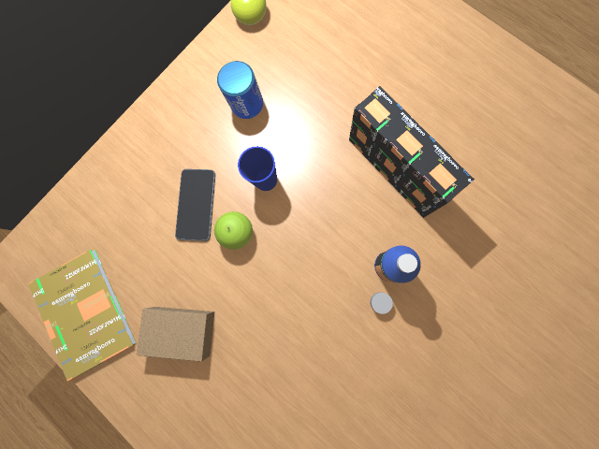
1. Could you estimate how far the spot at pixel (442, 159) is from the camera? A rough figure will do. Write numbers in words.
Sixty centimetres
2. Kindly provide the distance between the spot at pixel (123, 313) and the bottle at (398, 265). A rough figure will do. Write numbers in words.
Fifty-seven centimetres
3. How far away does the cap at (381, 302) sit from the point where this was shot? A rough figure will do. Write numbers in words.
Seventy centimetres
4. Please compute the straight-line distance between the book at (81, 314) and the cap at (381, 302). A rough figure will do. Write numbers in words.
Sixty-one centimetres
